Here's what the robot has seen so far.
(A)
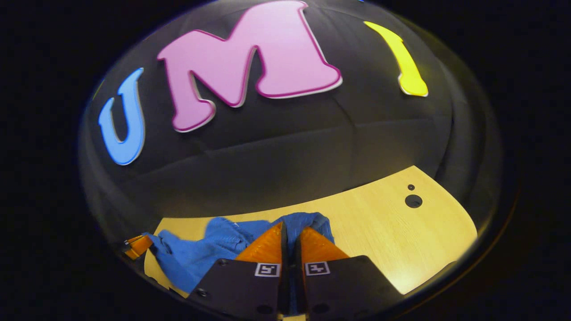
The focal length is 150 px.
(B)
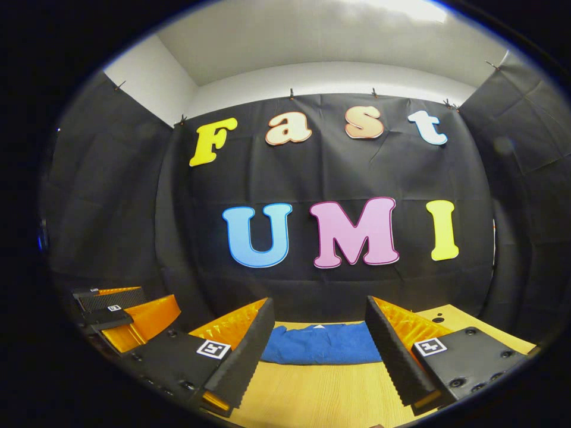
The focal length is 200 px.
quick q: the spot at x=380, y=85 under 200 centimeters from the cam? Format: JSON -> {"value": true}
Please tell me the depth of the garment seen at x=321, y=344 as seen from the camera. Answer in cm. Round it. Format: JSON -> {"value_cm": 56}
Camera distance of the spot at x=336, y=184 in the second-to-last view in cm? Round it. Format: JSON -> {"value_cm": 41}
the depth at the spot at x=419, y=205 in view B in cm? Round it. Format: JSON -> {"value_cm": 75}
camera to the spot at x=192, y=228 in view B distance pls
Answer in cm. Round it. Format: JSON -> {"value_cm": 105}
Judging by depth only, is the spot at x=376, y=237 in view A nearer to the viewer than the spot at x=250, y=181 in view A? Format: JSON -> {"value": true}
